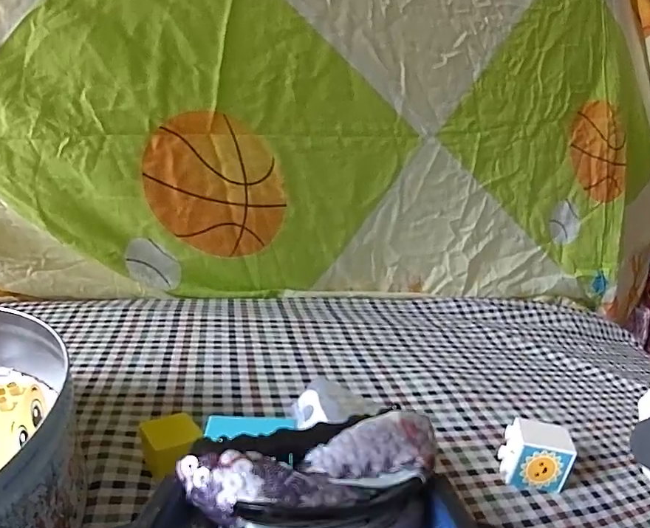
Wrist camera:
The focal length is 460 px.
Depth reading at pixel <235, 7>?
approx. 16.2 inches
Quick one: depth of pixel <376, 13>?
approx. 18.0 inches
Do you think pixel <72, 522> or pixel <405, 266> is closer to the camera?
pixel <72, 522>
Depth of pixel <113, 323> from the viewer?
approx. 16.1 inches
Seen from the camera, which is farther off, pixel <634, 417> or pixel <490, 205>?
pixel <490, 205>
Between pixel <72, 522> and pixel <376, 13>, what's the distance?
approx. 20.9 inches
